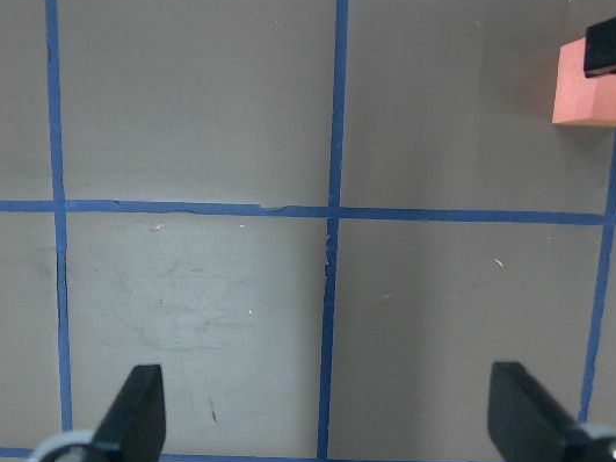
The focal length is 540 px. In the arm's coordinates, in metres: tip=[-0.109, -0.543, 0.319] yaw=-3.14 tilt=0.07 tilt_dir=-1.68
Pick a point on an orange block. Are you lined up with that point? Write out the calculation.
Orange block: at (614, 99)
Spot straight below the gripper: (305, 235)
Error right in the picture ≈ 0.225 m
Error up in the picture ≈ 0.106 m
Picture right, in the arm's axes = (cos(yaw), sin(yaw)) = (cos(-3.14), sin(-3.14)) = (-1.000, -0.002)
Picture up, in the arm's axes = (-sin(yaw), cos(yaw)) = (0.002, -1.000)
Move = error right * picture right + error up * picture up = 0.225 * (-1.000, -0.002) + 0.106 * (0.002, -1.000) = (-0.225, -0.106) m
Goal = tip + move = (-0.109, -0.543) + (-0.225, -0.106) = (-0.334, -0.649) m
Length of the move = sqrt((-0.225)^2 + (-0.106)^2) = 0.249 m
Lined up (within 0.02 m)? 0.249 >= 0.02, so no
